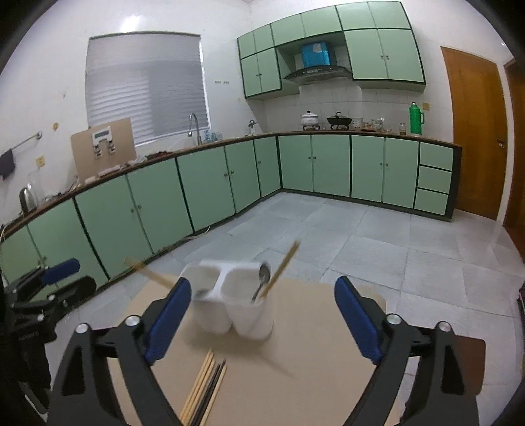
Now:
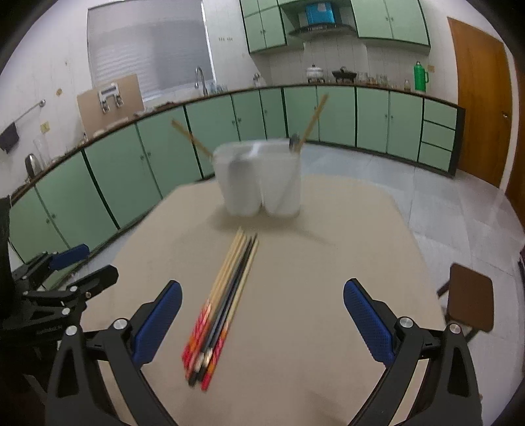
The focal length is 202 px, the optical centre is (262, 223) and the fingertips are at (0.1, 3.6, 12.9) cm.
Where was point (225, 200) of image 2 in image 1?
[197, 315]
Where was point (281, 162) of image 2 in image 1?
[250, 302]
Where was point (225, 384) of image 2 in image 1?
out of view
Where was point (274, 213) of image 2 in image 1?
[245, 335]
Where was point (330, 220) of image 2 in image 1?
[301, 345]
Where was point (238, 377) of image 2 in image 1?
out of view
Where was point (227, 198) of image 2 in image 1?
[199, 315]
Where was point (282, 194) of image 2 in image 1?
[252, 322]
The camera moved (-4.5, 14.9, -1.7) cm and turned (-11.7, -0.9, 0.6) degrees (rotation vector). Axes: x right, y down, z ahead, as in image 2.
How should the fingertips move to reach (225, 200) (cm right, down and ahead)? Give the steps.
Match in image 1: (197, 315)
Lens distortion: too large to triangulate
Estimated depth: about 37.2 cm
Right of the camera: about -6.9 cm
Down from the camera: about -4.4 cm
From the fingertips = (right, down, depth) - fingertips = (-6.9, -4.4, 37.2) - (0.1, 3.6, 12.9) = (-7.0, -8.0, 24.3) cm
Is that point where the fingertips would close? no
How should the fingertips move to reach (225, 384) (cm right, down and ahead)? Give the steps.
Match in image 1: out of view, so can't triangulate
Estimated depth: about 15.5 cm
Right of the camera: about -3.8 cm
Down from the camera: about 16.5 cm
From the fingertips = (right, down, depth) - fingertips = (-3.8, 16.5, 15.5) - (0.1, 3.6, 12.9) = (-3.9, 12.9, 2.6) cm
Is that point where the fingertips would close? no
